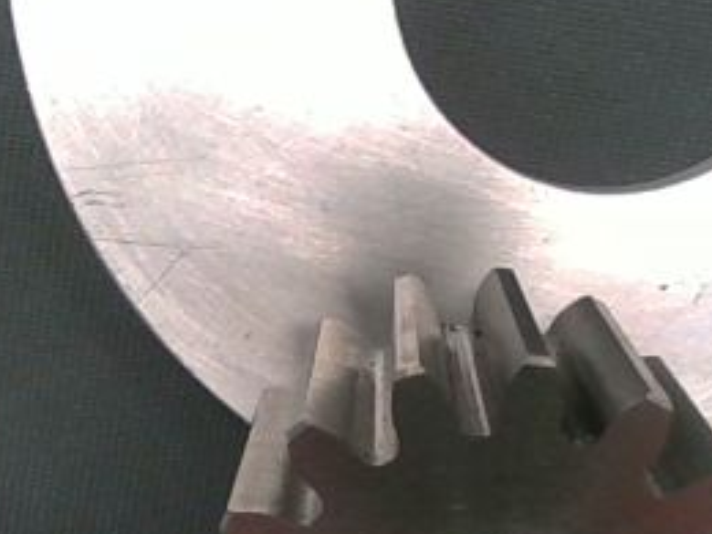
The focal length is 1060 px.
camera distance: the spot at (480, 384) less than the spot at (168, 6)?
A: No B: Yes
B
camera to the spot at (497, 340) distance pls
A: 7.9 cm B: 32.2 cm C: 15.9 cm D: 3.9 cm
A
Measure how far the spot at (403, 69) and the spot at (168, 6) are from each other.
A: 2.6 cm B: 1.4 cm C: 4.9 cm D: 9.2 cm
A
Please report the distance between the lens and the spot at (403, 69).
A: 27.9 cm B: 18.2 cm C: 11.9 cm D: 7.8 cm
C
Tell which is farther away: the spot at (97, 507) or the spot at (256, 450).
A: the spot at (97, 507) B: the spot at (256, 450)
A
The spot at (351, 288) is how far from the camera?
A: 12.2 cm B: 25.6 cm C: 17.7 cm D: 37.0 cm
A
